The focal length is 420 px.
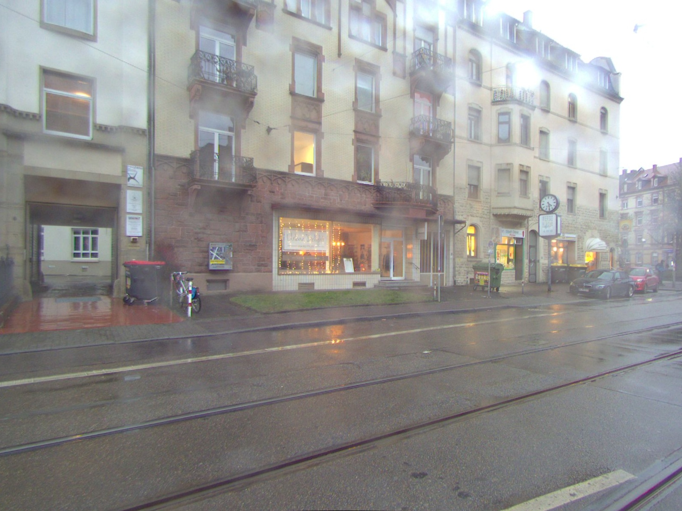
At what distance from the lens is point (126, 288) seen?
13104 mm

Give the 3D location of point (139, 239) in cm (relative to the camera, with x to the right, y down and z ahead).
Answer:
(-722, -54, 1512)

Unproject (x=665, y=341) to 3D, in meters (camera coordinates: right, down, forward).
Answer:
(6.21, 1.58, 7.95)

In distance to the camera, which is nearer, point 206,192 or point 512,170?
point 206,192

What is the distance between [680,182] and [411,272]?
143 feet

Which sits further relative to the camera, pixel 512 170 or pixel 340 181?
pixel 512 170

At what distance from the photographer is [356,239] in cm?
2721

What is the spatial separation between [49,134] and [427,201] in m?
16.5

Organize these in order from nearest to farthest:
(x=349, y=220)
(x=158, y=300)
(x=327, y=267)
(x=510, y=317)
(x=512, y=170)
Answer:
1. (x=510, y=317)
2. (x=158, y=300)
3. (x=327, y=267)
4. (x=349, y=220)
5. (x=512, y=170)

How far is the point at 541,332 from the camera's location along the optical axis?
8899 mm

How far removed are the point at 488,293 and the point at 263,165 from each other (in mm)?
11385

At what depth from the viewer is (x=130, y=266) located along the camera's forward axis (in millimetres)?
12699

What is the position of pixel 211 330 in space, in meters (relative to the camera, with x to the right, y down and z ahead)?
(-2.83, 1.58, 9.19)

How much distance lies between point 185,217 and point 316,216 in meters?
5.80

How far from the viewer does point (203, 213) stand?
54.6ft

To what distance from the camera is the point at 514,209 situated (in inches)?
1034

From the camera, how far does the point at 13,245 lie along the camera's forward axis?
43.0 feet

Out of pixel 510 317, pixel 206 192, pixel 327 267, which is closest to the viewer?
pixel 510 317

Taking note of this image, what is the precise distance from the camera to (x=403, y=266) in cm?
2322

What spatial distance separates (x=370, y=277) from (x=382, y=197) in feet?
13.2

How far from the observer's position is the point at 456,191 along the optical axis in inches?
980

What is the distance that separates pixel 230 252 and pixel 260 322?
772 centimetres

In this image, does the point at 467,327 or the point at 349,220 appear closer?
the point at 467,327
